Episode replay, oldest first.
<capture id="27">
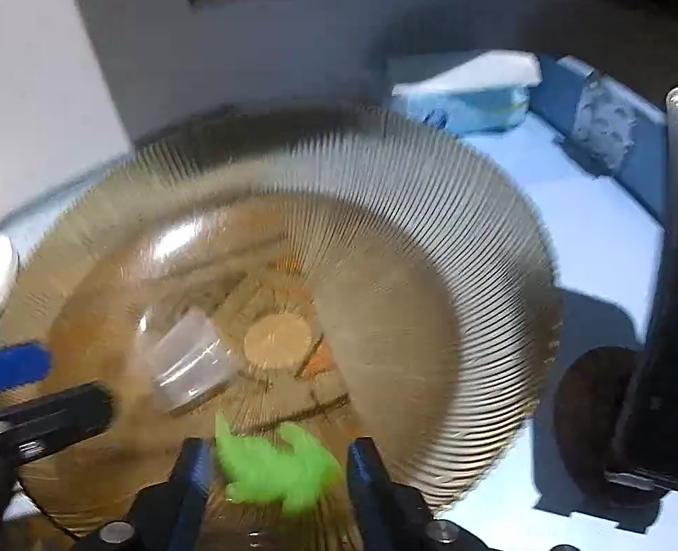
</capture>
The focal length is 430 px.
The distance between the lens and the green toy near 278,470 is 0.173 metres.
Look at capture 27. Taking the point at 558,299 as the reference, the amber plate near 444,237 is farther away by 0.103 metres.
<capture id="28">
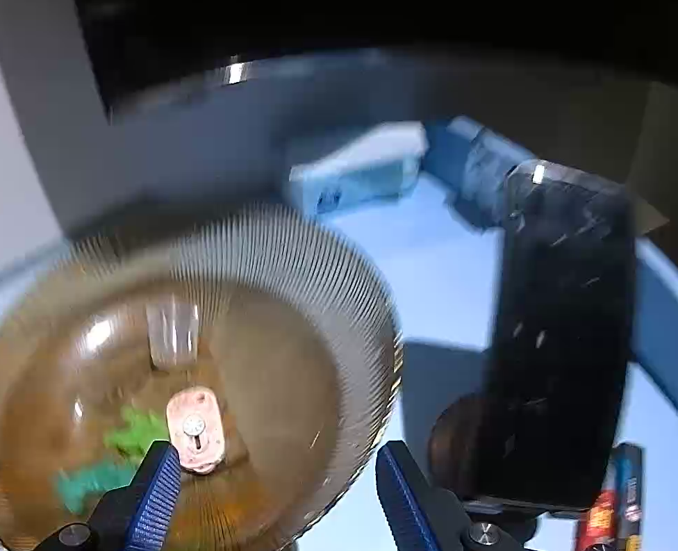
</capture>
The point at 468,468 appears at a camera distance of 0.174 metres.
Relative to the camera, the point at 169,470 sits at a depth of 0.098 metres.
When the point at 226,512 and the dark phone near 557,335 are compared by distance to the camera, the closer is the dark phone near 557,335.
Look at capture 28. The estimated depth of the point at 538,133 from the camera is 0.627 metres.
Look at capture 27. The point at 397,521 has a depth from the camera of 0.076 metres.
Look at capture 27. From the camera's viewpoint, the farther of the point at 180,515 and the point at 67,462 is the point at 67,462.
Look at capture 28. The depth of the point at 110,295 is 0.296 metres.
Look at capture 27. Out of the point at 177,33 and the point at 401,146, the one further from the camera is the point at 177,33.
